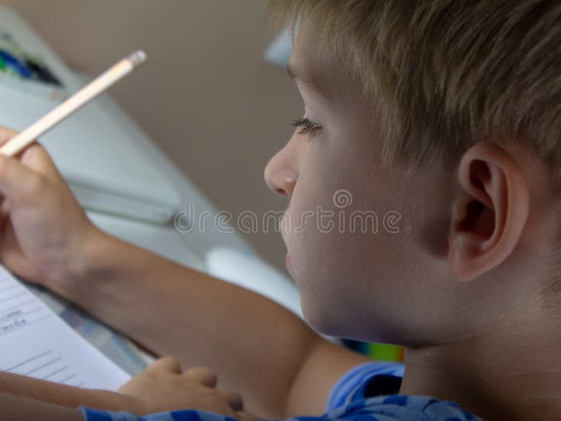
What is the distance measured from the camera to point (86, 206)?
68 centimetres

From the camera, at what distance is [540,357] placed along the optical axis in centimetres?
35

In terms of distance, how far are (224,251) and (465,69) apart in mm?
511

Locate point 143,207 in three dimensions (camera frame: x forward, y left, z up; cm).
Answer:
(74, 16, 0)

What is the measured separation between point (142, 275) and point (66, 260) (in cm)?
7

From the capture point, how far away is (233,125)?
1209 millimetres

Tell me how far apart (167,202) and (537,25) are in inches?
21.2

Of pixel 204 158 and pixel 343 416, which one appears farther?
pixel 204 158

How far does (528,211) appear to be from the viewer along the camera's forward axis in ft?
1.04

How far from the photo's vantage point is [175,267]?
23.8 inches

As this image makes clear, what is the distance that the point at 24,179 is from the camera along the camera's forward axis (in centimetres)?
53

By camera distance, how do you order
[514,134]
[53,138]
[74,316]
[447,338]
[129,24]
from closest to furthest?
[514,134] → [447,338] → [74,316] → [53,138] → [129,24]

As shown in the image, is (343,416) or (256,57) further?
(256,57)

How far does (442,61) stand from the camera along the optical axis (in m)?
0.32

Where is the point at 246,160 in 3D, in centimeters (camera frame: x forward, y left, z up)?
(126, 7, 10)

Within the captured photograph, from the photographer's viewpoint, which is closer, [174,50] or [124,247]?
[124,247]

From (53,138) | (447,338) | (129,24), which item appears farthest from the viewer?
(129,24)

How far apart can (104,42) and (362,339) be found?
782 millimetres

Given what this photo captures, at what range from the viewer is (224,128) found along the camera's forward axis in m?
1.20

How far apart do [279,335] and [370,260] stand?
25cm

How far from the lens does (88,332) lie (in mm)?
527

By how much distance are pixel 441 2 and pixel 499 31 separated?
3 cm

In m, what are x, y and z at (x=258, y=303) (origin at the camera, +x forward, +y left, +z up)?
(0.62, 0.02, -0.09)
